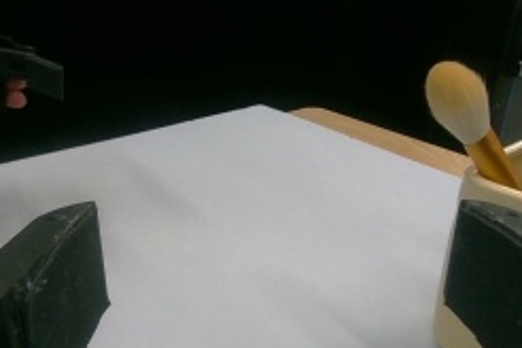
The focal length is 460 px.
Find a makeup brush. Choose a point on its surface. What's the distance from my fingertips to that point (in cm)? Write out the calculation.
Where the fingertips would meet: at (280, 268), depth ≈ 11.2 cm
Makeup brush: at (455, 88), depth ≈ 19.4 cm
Ahead = object depth − fingertip depth = 19.4 − 11.2 = 8.2 cm
Right of the fingertips ≈ 8.1 cm
Down from the fingertips ≈ -7.1 cm
Straight-line distance = √(ahead² + right² + down²) = √(8.2² + 8.1² + (-7.1)²) = 13.5 cm
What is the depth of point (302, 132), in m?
0.60
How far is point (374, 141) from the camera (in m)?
0.62
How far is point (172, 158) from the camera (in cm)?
55.4
